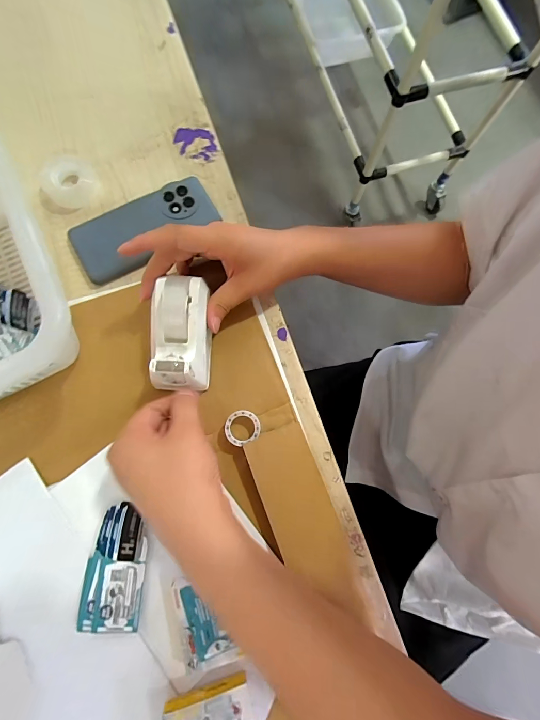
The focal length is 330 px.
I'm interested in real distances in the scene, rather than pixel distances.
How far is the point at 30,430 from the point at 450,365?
437 mm

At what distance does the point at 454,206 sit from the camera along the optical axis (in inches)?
48.43

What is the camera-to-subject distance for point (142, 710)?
0.940ft

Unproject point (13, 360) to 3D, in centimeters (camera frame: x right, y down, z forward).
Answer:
(-18.9, 0.1, 24.2)

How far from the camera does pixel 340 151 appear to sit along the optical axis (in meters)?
1.295

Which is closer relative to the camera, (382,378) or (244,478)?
(244,478)

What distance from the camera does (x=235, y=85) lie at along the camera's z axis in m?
1.415

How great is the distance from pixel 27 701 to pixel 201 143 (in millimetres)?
596

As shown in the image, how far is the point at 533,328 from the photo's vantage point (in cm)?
25.3

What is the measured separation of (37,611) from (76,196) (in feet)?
1.413

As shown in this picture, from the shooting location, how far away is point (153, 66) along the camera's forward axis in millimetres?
445

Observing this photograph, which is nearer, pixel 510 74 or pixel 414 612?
pixel 414 612

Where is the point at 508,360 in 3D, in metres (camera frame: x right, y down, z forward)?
(0.200, 0.000, 0.275)

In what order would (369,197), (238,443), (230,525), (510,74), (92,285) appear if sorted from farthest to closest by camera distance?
(369,197), (510,74), (92,285), (238,443), (230,525)

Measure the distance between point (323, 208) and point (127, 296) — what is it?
1.084 metres

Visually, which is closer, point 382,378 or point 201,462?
point 201,462

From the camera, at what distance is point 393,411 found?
50.2cm

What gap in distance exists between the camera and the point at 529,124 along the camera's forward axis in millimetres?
1480

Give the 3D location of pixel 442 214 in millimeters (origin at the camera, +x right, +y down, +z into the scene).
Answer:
(654, -552, 1246)

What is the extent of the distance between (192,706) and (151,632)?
0.212ft

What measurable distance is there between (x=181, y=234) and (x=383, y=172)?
3.133ft

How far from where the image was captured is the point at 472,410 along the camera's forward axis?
0.319 m

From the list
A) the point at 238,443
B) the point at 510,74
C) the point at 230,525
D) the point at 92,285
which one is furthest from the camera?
the point at 510,74
